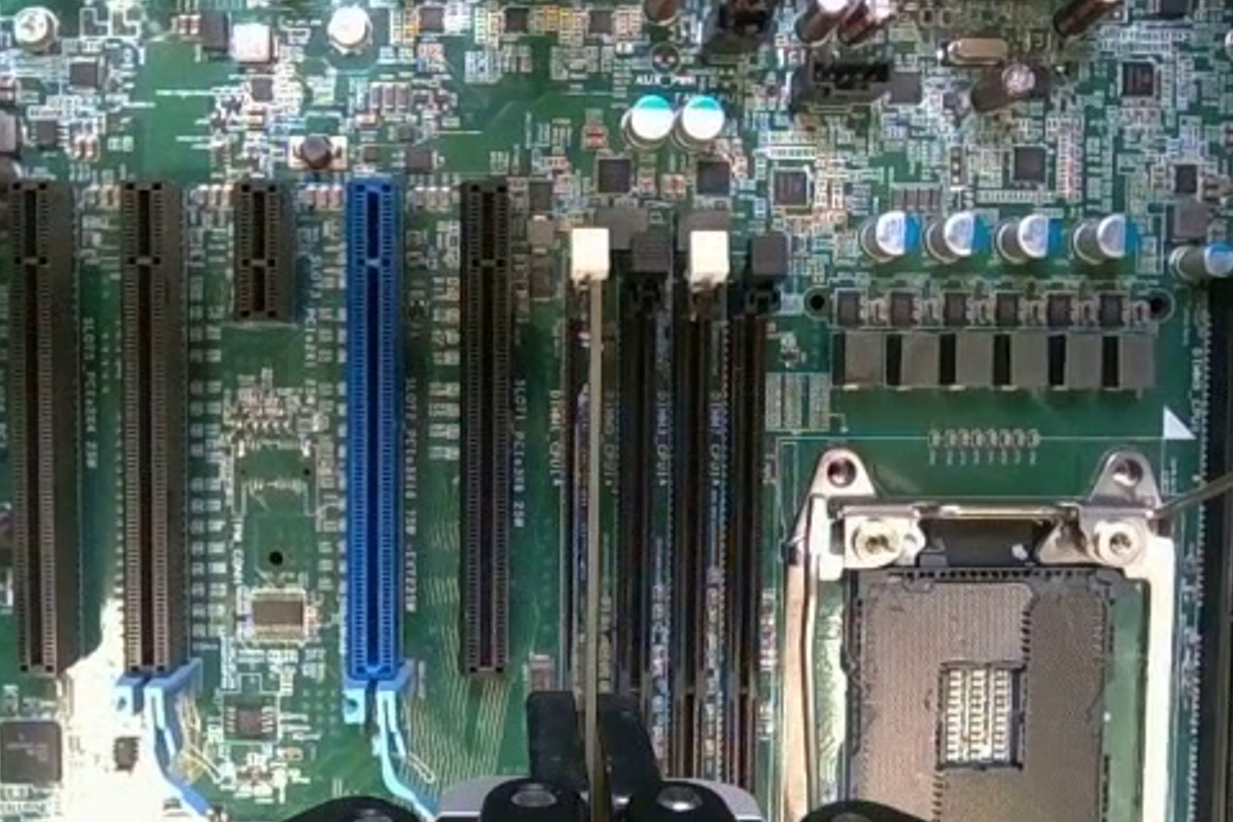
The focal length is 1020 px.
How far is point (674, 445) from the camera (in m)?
0.19
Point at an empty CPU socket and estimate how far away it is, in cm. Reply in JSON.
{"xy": [985, 689], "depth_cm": 19.4}
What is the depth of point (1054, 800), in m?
0.19
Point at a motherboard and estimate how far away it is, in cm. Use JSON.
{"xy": [304, 533], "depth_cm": 19.2}
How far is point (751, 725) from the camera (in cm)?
19.2
